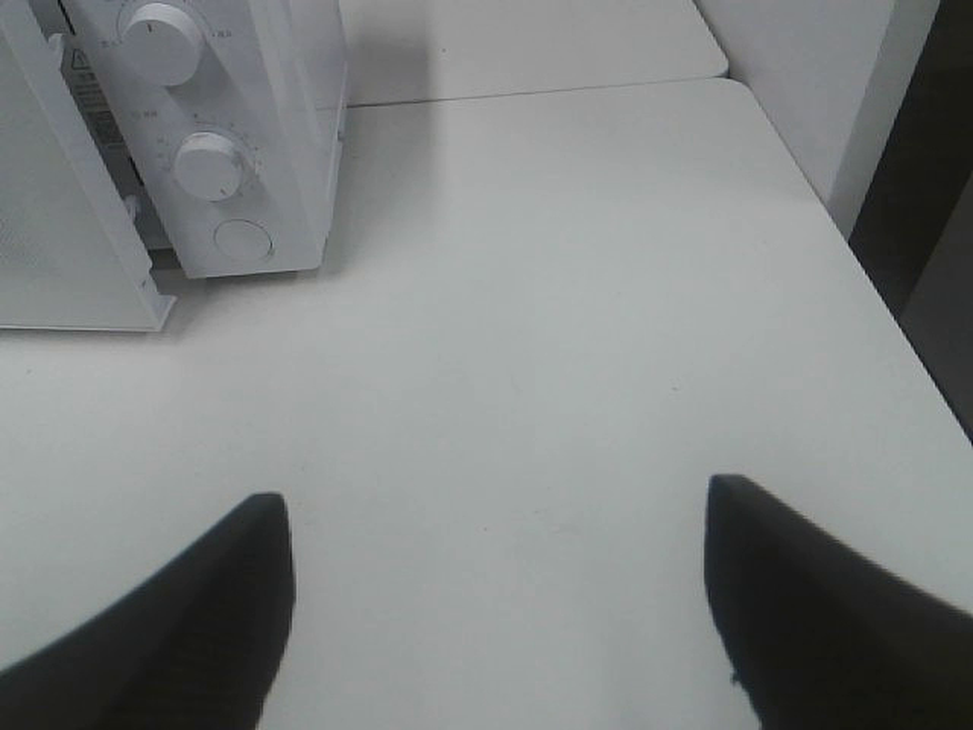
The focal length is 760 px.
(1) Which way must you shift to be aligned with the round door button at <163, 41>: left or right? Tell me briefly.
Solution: Left, that's it.
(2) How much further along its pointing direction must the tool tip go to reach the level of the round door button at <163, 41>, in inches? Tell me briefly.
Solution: The round door button at <163, 41> is 12.2 inches ahead.
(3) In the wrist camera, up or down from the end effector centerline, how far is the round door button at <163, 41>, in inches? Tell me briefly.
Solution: About 2.9 inches up.
